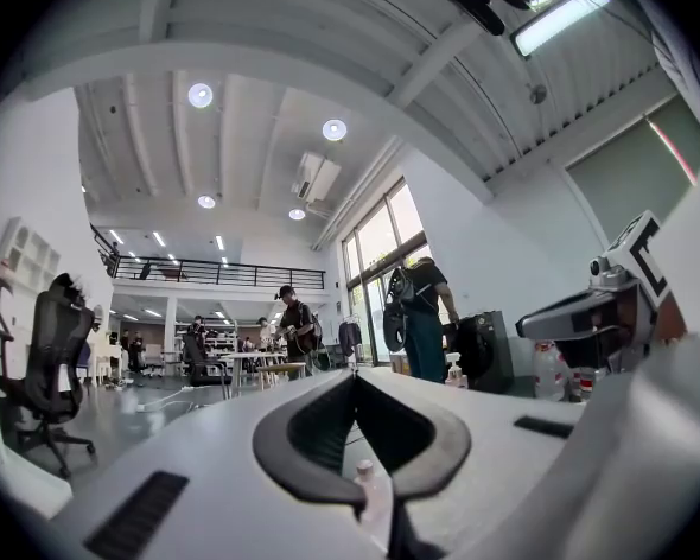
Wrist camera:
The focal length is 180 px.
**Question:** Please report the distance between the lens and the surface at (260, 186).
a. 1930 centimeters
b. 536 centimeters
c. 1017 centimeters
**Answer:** b. 536 centimeters

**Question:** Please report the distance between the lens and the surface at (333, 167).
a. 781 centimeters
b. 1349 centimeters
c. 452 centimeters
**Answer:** c. 452 centimeters

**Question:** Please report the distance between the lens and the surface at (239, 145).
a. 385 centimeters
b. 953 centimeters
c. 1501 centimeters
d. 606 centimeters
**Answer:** a. 385 centimeters

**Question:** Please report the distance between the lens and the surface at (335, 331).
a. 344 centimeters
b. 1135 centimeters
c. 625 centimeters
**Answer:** c. 625 centimeters

